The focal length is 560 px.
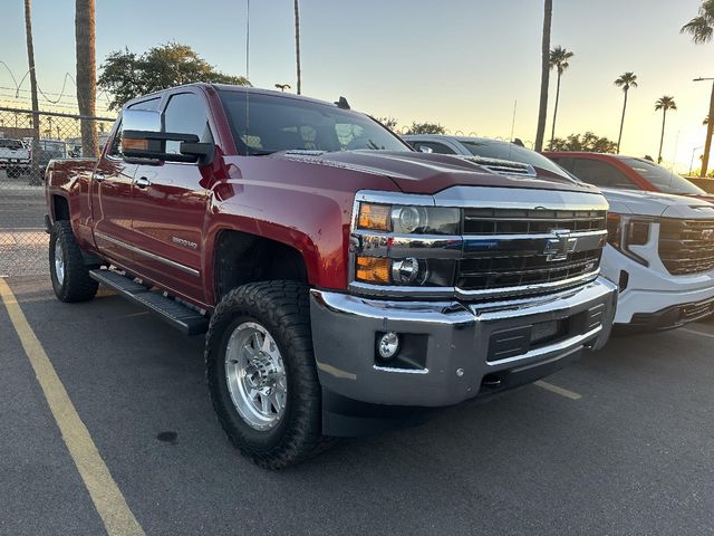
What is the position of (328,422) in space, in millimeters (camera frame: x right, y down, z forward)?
(-133, 725, 2607)

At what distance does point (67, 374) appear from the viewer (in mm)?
4133

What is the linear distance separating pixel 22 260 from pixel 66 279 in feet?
8.34

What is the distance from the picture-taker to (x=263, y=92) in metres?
4.02

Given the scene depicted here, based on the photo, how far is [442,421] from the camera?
12.0 ft

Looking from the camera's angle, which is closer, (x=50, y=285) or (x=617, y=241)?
(x=617, y=241)

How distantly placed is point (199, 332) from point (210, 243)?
617 millimetres

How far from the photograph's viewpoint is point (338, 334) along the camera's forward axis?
2.40 metres

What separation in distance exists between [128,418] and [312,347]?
5.24ft

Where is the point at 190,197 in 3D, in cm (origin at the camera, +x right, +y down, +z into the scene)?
(-107, -45, 357)

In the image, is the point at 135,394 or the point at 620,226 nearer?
the point at 135,394

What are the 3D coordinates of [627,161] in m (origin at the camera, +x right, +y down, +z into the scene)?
(3.34, -1.32, 6.87)

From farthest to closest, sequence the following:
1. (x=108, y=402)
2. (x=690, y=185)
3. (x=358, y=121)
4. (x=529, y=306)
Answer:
(x=690, y=185), (x=358, y=121), (x=108, y=402), (x=529, y=306)

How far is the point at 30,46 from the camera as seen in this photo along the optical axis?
24.6 m

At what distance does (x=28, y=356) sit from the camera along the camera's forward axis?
4473 millimetres

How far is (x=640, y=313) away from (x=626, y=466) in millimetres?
1662

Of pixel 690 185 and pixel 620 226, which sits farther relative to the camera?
pixel 690 185

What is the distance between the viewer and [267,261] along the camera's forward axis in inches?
133

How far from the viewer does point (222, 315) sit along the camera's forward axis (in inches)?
121

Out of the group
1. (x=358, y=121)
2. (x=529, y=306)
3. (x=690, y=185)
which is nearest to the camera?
(x=529, y=306)

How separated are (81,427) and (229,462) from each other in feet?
3.30

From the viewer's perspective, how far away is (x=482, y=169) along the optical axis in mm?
2887

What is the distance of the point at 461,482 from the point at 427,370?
0.94 meters
